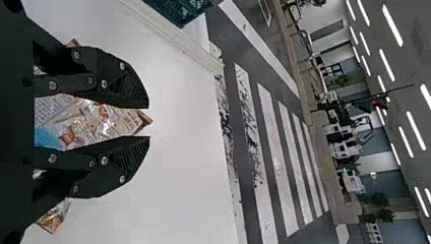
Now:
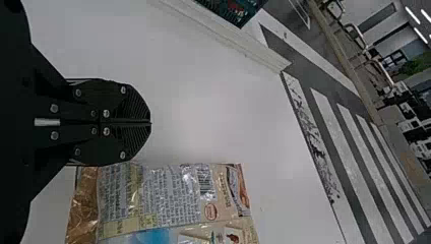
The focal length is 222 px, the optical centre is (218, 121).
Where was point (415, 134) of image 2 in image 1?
[334, 137]
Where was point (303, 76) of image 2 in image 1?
[253, 70]
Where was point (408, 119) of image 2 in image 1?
[332, 124]
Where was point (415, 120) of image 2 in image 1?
[337, 125]
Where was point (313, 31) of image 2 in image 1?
[272, 28]
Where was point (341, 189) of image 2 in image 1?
[264, 177]
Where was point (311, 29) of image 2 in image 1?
[270, 27]
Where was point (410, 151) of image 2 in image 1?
[328, 151]
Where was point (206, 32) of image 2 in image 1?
[148, 25]
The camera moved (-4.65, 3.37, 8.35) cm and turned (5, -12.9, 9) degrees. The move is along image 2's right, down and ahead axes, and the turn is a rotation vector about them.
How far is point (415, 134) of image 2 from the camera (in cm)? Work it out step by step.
Match in image 1: (334, 137)
Lens distortion: small
With the camera's turn undone = (334, 137) rotated by (-5, 12.9, -9) degrees = (412, 135)
Shift in x = 412 - 415 = -3 px, too small to triangulate
Depth: about 707.2 cm
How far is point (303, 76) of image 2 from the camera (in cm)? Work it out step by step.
Match in image 1: (253, 70)
Lens distortion: small
With the camera's turn undone = (253, 70) rotated by (-5, 12.9, -9) degrees = (298, 79)
Shift in x = 298 - 303 = -5 px, too small to triangulate
Depth: about 331.7 cm
